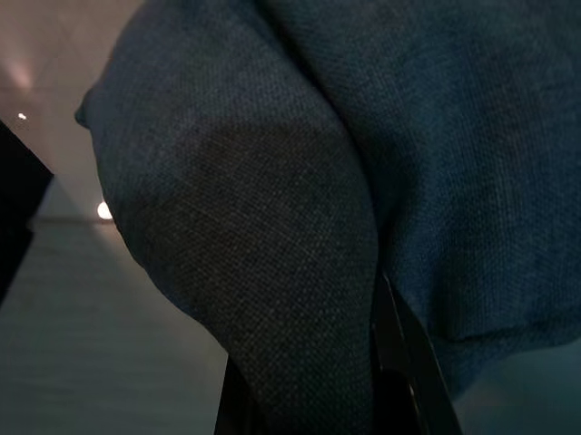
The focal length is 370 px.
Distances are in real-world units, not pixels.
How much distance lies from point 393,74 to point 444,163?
21 mm

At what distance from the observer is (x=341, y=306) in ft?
0.199

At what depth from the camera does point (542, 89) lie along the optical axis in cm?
7.0

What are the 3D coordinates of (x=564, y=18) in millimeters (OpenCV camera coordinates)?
(53, -39, 73)

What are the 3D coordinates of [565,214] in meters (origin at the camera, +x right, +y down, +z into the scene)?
(0.056, 0.000, 0.076)

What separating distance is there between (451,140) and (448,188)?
1.0 centimetres

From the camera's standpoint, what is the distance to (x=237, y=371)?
6.1 cm

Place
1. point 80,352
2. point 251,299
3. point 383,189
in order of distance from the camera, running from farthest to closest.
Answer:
1. point 80,352
2. point 383,189
3. point 251,299

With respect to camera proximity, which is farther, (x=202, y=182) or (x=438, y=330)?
(x=438, y=330)

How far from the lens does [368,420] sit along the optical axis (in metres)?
0.061

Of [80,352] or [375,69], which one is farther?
[80,352]

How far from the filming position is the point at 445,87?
0.240 ft

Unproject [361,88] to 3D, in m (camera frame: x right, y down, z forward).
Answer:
(0.014, -0.026, 0.074)

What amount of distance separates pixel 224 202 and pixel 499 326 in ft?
0.226

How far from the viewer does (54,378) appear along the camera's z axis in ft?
2.611

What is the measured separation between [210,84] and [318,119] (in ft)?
0.078

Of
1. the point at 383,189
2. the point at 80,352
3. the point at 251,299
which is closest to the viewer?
the point at 251,299

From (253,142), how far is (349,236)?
25 millimetres

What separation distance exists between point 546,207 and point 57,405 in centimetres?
99.1

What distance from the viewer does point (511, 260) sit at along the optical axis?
80 mm

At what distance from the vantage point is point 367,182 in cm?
8.1

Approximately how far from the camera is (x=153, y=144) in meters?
0.075

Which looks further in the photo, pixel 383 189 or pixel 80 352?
pixel 80 352
